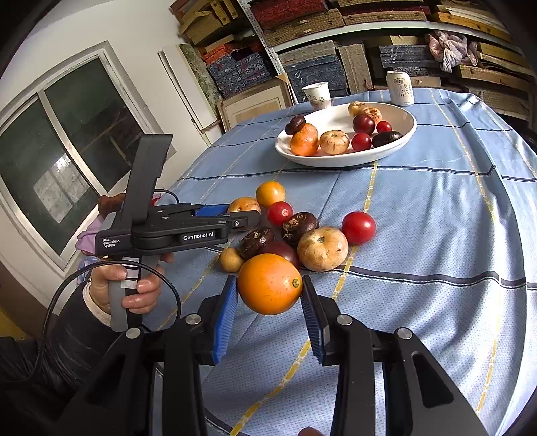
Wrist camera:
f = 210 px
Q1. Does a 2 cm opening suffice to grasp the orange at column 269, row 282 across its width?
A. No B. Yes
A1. A

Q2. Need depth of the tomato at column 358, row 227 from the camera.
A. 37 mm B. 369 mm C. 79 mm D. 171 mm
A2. D

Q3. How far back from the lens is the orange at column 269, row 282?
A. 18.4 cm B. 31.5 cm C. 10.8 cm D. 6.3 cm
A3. C

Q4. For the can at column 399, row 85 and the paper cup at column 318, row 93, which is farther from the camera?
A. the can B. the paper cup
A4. B

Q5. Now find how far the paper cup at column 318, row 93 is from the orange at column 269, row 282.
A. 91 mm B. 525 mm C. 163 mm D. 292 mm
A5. B

